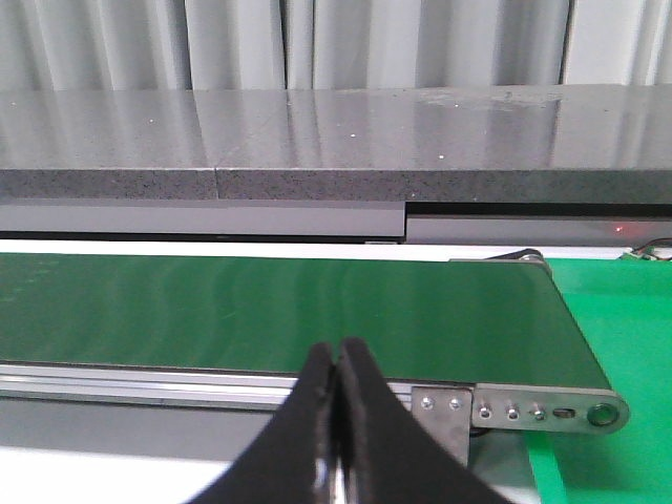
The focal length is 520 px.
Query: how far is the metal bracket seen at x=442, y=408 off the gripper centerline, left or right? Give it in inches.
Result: right: 2.3 in
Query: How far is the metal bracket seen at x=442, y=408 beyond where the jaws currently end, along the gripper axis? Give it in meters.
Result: 0.147 m
